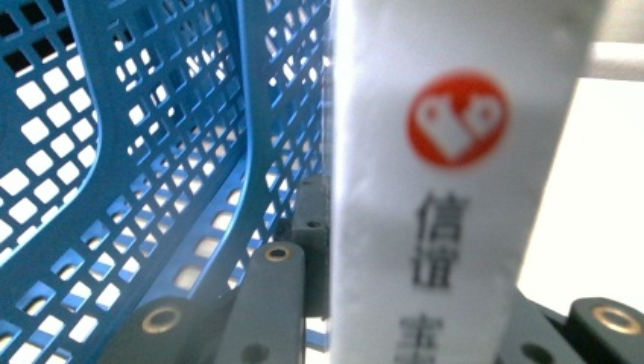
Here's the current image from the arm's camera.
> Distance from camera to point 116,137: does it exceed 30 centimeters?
no
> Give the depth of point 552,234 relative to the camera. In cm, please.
22.4 centimeters
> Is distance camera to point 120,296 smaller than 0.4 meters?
yes
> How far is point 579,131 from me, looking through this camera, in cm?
29.7 centimeters
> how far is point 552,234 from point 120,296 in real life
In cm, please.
28.0 centimeters
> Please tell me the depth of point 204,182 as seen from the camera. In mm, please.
252 millimeters
